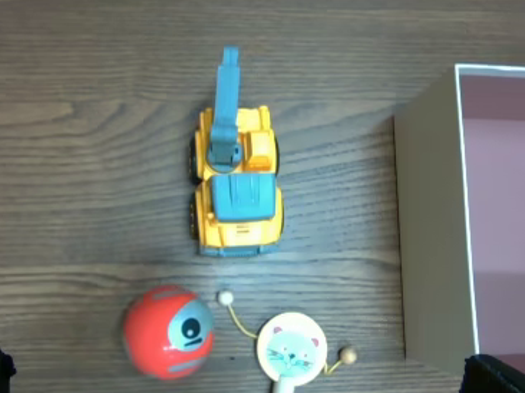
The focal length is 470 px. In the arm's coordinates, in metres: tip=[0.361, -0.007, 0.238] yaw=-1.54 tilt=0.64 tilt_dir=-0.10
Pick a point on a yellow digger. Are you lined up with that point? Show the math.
Yellow digger: at (235, 182)
Going straight down, the gripper lands at: (203, 316)
Offset right in the image ≈ 0.017 m
Offset up in the image ≈ 0.080 m
Image right, in the arm's axes = (cos(yaw), sin(yaw)) = (cos(-1.54), sin(-1.54)) = (0.031, -1.000)
Image up, in the arm's axes = (-sin(yaw), cos(yaw)) = (1.000, 0.031)
Move = offset right × image right + offset up × image up = 0.017 × (0.031, -1.000) + 0.080 × (1.000, 0.031) = (0.081, -0.015) m
Goal = tip + move = (0.361, -0.007) + (0.081, -0.015) = (0.442, -0.022) m
Distance to move = √(0.081² + (-0.015)²) = 0.082 m
Lined up (within 0.02 m)? 0.082 ≥ 0.02, so no
